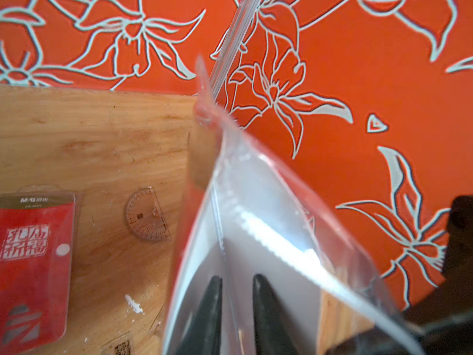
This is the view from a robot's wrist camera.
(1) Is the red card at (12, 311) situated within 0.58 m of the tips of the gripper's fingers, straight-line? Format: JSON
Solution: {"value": true}
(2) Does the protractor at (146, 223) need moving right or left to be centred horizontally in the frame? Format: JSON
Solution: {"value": "right"}
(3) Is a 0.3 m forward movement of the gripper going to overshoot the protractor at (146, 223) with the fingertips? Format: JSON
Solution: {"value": true}
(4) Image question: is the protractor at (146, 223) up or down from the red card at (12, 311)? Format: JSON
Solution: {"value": "up"}
